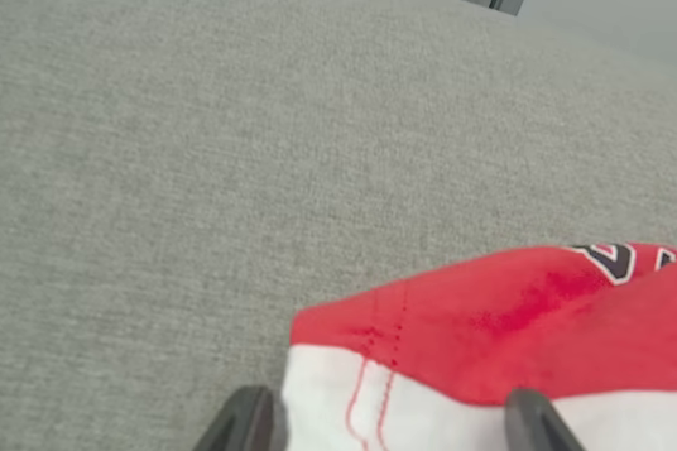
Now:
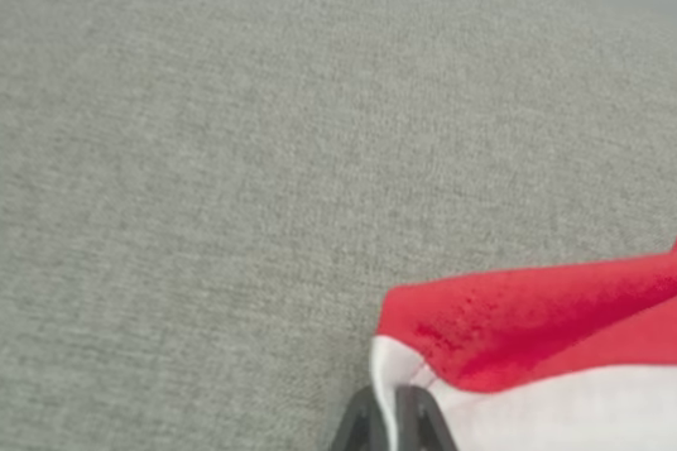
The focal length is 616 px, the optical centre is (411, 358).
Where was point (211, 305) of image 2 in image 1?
[78, 332]
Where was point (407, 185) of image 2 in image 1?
[282, 210]
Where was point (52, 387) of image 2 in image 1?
out of view
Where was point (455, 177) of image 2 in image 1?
[331, 201]
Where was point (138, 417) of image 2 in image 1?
out of view
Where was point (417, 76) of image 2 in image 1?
[302, 102]
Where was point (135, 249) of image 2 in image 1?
[5, 280]
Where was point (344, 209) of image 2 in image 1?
[217, 235]
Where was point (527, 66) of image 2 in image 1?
[414, 90]
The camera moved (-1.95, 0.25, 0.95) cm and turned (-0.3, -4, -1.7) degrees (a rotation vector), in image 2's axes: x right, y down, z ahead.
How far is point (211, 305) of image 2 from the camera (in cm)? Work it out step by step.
Same point in image 1: (78, 332)
Lens distortion: small
With the camera's turn undone = (78, 332) rotated by (0.3, 4, 1.7) degrees = (132, 321)
Disparity in x = 132 - 211 = -79 px
Pixels from centre = 132 - 411 = -279 px
Depth = (focal length * move right - pixels from centre * move ahead) / disparity = (616 * (-1.95) - (-279) * 0.95) / (-79) = (-1201.2 - (-265.05)) / (-79) = -936.15 / (-79) = 11.8 cm
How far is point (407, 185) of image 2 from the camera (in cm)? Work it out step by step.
Same point in image 1: (282, 210)
Lens distortion: small
With the camera's turn undone = (282, 210) rotated by (0.3, 4, 1.7) degrees = (331, 205)
Disparity in x = 331 - 407 = -76 px
Pixels from centre = 331 - 411 = -80 px
Depth = (focal length * move right - pixels from centre * move ahead) / disparity = (616 * (-1.95) - (-80) * 0.95) / (-76) = (-1201.2 - (-76)) / (-76) = -1125.2 / (-76) = 14.8 cm
